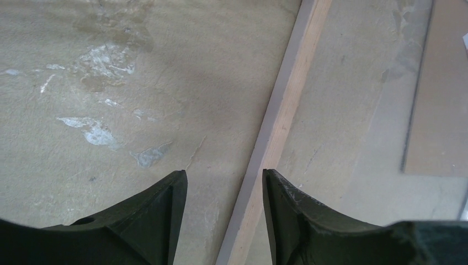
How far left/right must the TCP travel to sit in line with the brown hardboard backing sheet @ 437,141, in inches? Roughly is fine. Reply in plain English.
The side offset from the fingertips to the brown hardboard backing sheet @ 437,141 works out to 10 in right.
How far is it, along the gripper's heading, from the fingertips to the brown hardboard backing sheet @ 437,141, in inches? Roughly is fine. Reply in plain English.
In the pointing direction, the distance still to close between the jaws and the brown hardboard backing sheet @ 437,141 is 4 in.
